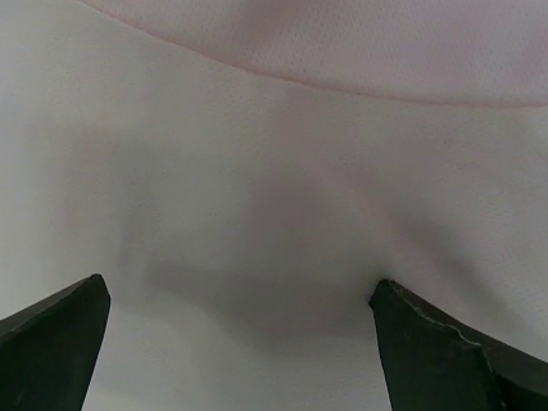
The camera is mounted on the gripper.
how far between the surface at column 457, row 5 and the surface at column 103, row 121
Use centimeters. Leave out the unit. 10.0
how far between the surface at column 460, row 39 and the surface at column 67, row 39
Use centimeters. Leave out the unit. 10.5
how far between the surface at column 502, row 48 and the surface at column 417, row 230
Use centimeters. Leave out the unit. 5.1
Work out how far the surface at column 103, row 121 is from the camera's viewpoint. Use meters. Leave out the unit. 0.147
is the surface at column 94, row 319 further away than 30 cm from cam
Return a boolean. false
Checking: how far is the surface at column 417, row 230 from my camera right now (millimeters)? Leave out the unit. 141
